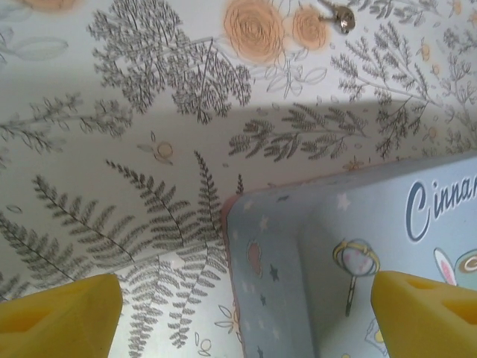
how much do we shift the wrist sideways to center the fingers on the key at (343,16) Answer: Something like 7 centimetres right.
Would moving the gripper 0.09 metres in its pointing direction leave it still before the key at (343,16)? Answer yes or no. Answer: Yes
